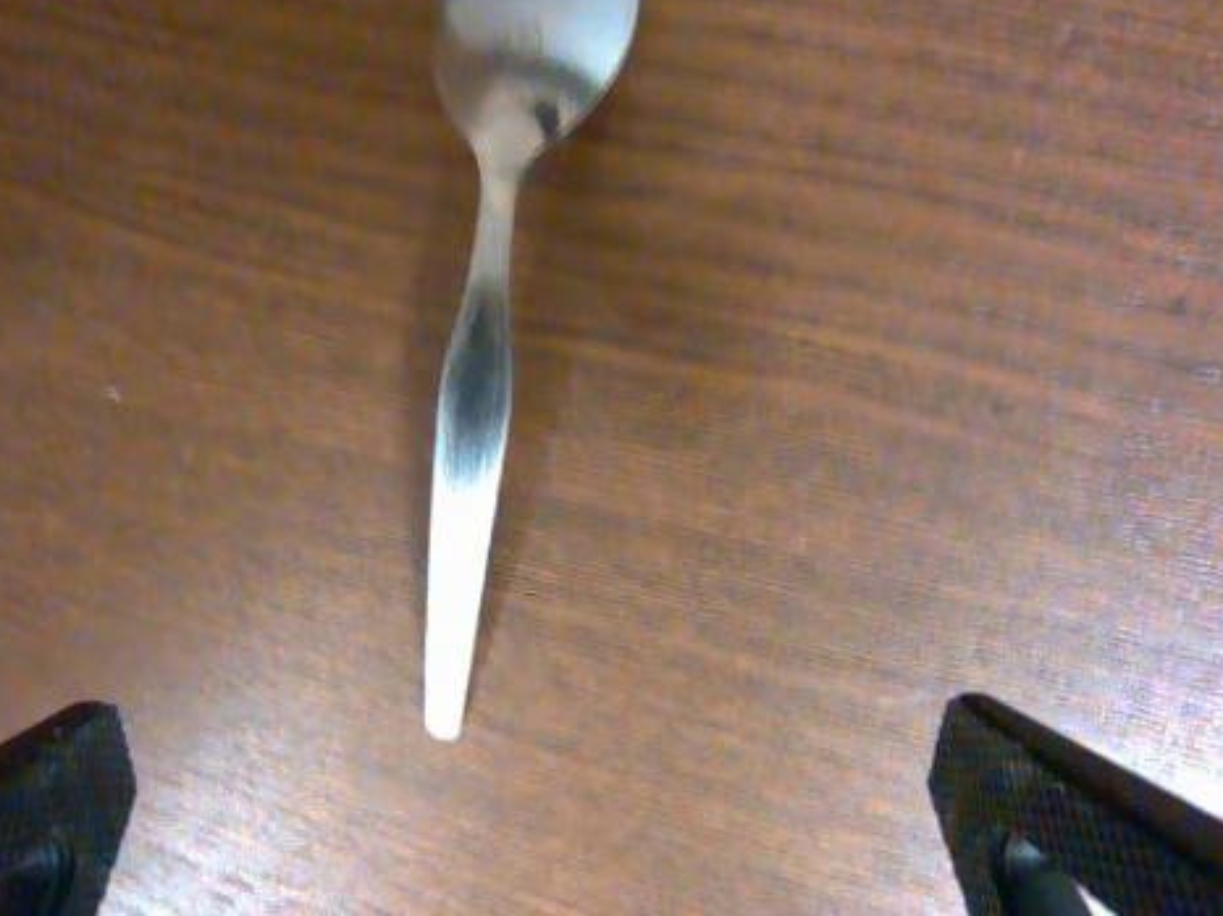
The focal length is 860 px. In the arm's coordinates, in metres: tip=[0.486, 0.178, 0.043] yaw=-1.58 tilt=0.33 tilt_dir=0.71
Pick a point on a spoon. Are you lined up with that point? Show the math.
Spoon: pixel (539, 24)
Going straight down, the gripper lands at: (597, 589)
Error right in the picture ≈ -0.009 m
Error up in the picture ≈ 0.084 m
Picture right, in the arm's axes = (cos(yaw), sin(yaw)) = (cos(-1.58), sin(-1.58)) = (-0.009, -1.000)
Picture up, in the arm's axes = (-sin(yaw), cos(yaw)) = (1.000, -0.009)
Move = error right × picture right + error up × picture up = -0.009 × (-0.009, -1.000) + 0.084 × (1.000, -0.009) = (0.084, 0.008) m
Target = tip + move = (0.486, 0.178) + (0.084, 0.008) = (0.570, 0.186) m
Distance to move = √(0.084² + 0.008²) = 0.084 m
Lined up (within 0.02 m)? 0.084 ≥ 0.02, so no
